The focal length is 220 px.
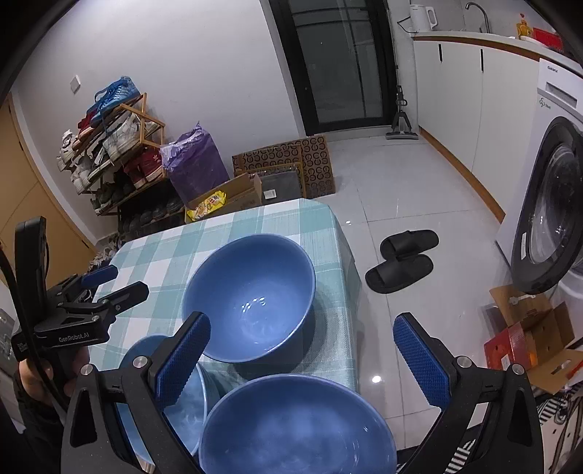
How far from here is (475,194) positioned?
0.953 m

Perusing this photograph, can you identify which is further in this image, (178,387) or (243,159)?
(243,159)

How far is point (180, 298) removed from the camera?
0.367m

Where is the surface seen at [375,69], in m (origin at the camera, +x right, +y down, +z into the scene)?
(0.539, -1.334, 1.163)

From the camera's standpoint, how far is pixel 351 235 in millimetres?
961

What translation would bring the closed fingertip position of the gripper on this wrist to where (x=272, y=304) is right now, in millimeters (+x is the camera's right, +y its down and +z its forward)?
(-43, 37, 178)

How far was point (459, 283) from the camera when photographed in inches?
27.21

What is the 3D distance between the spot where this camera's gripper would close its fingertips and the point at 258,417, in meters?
0.149

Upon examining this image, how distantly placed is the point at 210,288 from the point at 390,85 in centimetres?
176.8

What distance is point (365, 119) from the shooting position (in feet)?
4.894

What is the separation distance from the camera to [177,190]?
2.863ft

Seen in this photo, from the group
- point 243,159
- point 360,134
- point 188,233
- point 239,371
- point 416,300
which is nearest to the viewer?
point 239,371

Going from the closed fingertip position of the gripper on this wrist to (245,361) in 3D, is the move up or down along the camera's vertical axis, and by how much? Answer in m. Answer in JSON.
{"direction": "down", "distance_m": 0.065}

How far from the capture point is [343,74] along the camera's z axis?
1223 mm

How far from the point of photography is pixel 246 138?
100.1 centimetres

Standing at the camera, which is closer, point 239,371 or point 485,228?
point 239,371

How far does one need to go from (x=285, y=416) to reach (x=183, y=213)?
110.9cm

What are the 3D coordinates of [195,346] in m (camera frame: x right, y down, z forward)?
(-0.050, 0.045, 0.090)

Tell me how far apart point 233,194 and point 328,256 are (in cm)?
73.5

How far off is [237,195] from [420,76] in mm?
1534

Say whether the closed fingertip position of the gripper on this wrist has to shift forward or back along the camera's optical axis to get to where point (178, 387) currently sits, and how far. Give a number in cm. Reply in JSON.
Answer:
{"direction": "back", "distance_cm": 5.9}

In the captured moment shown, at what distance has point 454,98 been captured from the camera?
0.824 m

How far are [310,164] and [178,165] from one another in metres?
0.618

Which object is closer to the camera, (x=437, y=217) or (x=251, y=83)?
(x=251, y=83)

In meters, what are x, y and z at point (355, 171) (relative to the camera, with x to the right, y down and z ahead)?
(0.325, -0.497, 1.284)

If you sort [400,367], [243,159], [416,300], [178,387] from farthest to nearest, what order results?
[243,159], [416,300], [400,367], [178,387]

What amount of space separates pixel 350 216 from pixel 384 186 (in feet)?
1.009
